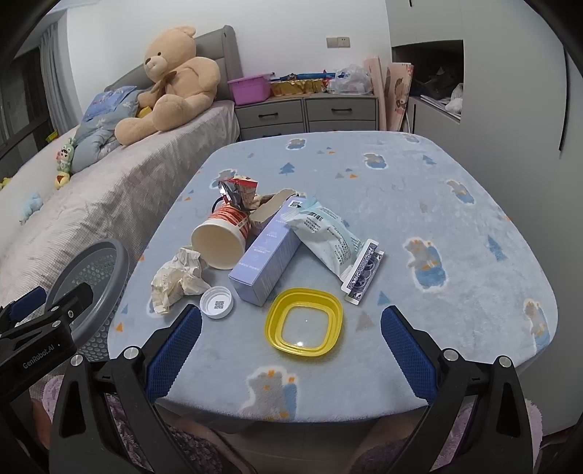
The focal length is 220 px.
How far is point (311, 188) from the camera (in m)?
0.398
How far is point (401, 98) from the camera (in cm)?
108.9
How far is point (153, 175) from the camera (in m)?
0.672
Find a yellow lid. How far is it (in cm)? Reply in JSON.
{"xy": [290, 298], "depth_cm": 23.4}
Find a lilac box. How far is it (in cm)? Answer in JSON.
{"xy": [254, 277], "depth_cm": 21.7}
